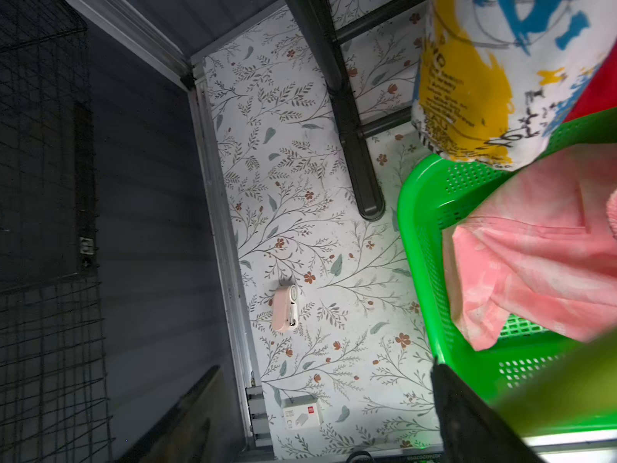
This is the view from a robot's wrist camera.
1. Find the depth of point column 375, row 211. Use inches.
13.8
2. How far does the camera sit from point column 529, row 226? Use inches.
9.9
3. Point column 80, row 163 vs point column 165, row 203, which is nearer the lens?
point column 80, row 163
